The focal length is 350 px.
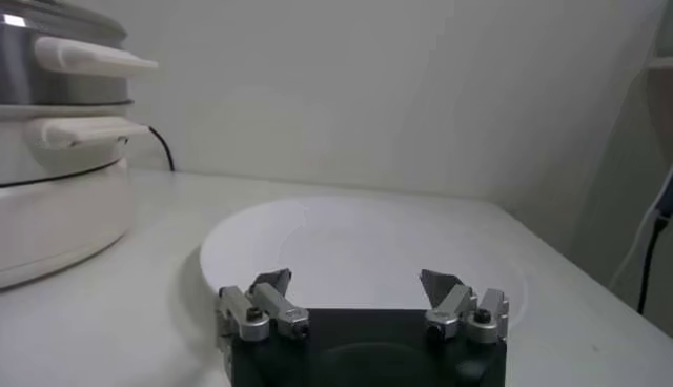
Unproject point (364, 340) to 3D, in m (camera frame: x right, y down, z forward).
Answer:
(0.010, 0.059, 0.141)

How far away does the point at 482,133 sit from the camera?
2.068 feet

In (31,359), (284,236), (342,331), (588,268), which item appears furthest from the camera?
(588,268)

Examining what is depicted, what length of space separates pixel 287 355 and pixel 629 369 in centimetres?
28.0

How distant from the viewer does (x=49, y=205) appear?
0.284 meters

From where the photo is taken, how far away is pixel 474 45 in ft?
1.916

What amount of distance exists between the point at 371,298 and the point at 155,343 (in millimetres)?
174

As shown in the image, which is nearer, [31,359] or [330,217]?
[31,359]

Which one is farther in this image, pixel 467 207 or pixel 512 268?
pixel 467 207

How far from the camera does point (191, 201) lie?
523mm

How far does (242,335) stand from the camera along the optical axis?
0.138m

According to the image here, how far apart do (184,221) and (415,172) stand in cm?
41.2

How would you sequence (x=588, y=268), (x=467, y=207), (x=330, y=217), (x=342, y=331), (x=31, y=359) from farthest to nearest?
(x=588, y=268) → (x=467, y=207) → (x=330, y=217) → (x=31, y=359) → (x=342, y=331)

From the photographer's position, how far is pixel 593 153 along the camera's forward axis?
637mm

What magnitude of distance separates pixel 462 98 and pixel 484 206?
0.660 feet

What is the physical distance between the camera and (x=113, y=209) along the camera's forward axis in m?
0.352

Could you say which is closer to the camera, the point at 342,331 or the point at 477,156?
the point at 342,331

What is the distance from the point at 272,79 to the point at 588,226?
677 mm

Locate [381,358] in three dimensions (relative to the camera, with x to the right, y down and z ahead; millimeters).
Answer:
(15, 62, 130)

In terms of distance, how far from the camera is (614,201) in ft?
2.185

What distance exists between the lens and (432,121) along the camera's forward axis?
2.052ft

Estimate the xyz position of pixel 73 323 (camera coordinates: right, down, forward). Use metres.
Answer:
(-0.199, 0.095, 0.253)

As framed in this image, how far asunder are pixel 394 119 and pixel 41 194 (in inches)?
19.99
